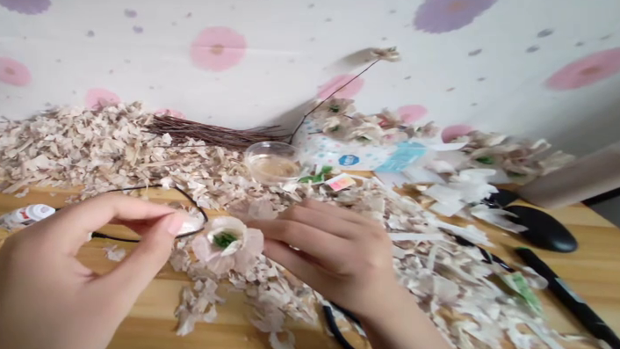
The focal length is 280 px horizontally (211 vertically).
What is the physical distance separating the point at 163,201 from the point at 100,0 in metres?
0.416

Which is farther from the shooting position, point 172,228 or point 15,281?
point 172,228

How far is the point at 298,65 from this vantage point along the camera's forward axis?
1.637 ft

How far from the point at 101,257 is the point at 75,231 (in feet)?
1.015

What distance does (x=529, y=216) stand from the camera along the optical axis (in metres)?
0.715

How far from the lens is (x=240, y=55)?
1.457 feet

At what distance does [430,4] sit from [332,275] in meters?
0.502

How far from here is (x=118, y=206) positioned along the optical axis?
11.2cm

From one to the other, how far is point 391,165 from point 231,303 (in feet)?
1.443

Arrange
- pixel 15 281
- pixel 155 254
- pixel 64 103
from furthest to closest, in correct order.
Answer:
pixel 64 103 → pixel 155 254 → pixel 15 281

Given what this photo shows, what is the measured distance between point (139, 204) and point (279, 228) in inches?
3.59

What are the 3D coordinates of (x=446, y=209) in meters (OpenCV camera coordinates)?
(0.203, 0.072, 0.645)

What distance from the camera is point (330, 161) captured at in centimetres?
59.9

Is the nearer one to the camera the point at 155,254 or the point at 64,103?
the point at 155,254

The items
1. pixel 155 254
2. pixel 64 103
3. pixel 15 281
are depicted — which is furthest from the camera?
pixel 64 103

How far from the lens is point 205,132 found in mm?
524

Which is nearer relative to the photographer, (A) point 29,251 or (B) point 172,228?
(A) point 29,251

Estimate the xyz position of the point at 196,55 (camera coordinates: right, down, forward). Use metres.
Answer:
(-0.167, -0.261, 0.415)

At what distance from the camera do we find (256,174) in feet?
1.673

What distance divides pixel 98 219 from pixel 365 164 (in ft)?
1.817

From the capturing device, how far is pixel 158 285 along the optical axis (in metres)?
0.329

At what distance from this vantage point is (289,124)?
0.635m

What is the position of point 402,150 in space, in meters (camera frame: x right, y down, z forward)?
(0.142, -0.059, 0.608)
